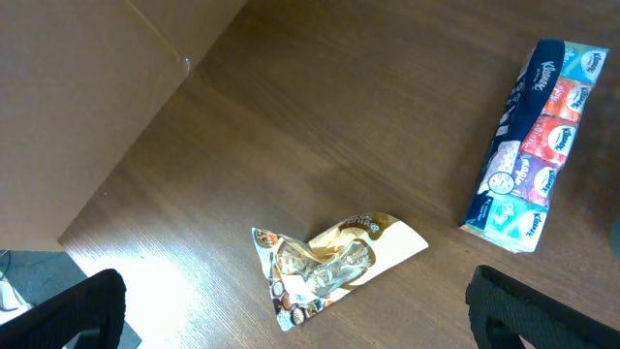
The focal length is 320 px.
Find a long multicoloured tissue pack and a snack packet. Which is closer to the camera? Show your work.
Long multicoloured tissue pack: pixel (507, 212), depth ≈ 35.1 cm
Snack packet: pixel (315, 270), depth ≈ 39.2 cm
Compare the depths: 35.1 < 39.2
Closer: long multicoloured tissue pack
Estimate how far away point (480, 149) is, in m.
0.43
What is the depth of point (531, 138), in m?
0.37
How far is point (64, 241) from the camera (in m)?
0.55
